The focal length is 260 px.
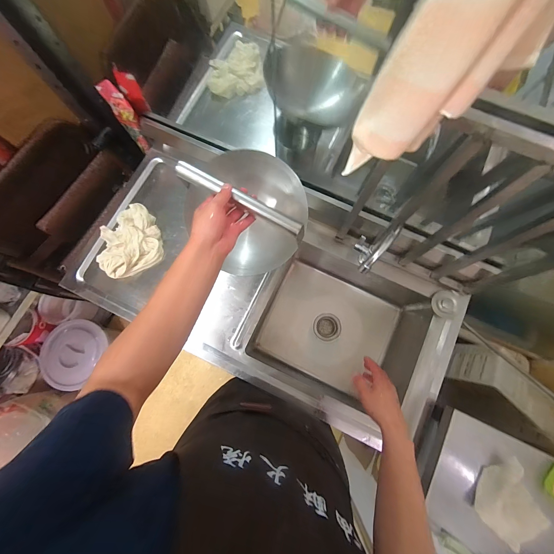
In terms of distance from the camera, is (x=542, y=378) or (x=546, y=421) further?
(x=542, y=378)

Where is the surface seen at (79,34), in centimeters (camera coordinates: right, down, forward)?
(-62.5, -76.6, 81.0)

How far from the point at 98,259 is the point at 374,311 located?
3.229 feet

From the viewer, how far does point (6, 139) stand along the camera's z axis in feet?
2.654

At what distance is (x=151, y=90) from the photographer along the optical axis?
1.122 metres

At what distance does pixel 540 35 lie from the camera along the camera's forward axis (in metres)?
0.275

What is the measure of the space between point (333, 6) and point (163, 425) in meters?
1.728

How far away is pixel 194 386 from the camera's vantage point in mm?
1465

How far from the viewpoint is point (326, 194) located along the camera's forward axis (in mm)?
756

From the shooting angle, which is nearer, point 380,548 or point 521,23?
point 521,23

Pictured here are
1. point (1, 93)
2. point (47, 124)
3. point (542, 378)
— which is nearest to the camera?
point (1, 93)

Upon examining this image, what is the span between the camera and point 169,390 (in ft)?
4.536

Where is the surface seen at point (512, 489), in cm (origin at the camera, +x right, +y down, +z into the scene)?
(55.8, 50.3, 60.8)

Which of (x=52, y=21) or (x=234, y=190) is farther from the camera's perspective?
(x=52, y=21)

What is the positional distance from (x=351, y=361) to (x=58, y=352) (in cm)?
140.1

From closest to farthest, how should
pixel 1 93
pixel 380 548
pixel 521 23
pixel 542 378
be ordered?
pixel 521 23
pixel 380 548
pixel 1 93
pixel 542 378

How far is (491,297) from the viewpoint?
1323mm

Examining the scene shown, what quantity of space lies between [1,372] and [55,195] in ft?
3.786

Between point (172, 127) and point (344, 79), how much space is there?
509 mm

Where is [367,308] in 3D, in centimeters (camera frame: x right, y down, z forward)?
(35.8, 12.4, 101.4)

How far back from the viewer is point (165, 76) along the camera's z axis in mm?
1133

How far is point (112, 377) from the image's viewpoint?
33.4 cm

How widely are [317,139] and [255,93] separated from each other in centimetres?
32.8
